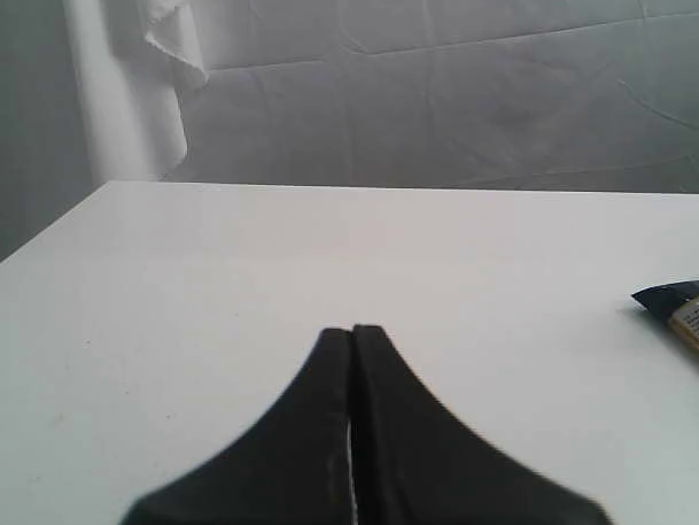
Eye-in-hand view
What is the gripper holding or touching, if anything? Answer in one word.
Nothing
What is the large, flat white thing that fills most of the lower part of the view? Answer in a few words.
A white tabletop
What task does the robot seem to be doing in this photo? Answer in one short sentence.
No clear task is under way, though the gripper may be about to reach for the item at the right edge.
Camera distance of the surface at [55, 283]?
510 mm
